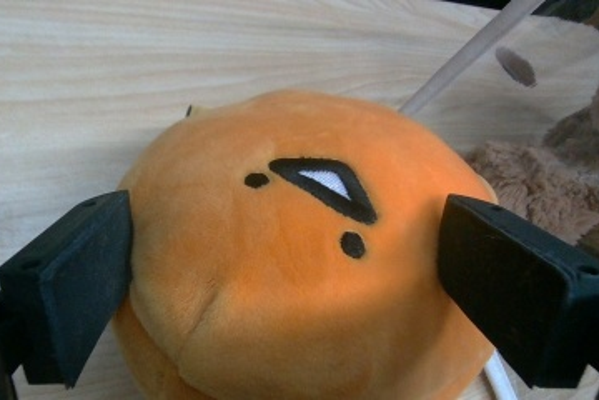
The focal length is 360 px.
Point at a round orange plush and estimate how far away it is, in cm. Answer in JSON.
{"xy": [288, 304], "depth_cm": 8.2}
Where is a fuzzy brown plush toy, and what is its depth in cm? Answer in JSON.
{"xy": [543, 177], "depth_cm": 20.3}
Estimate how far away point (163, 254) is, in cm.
9.1
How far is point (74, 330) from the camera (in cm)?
6.9
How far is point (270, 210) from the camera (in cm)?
9.2
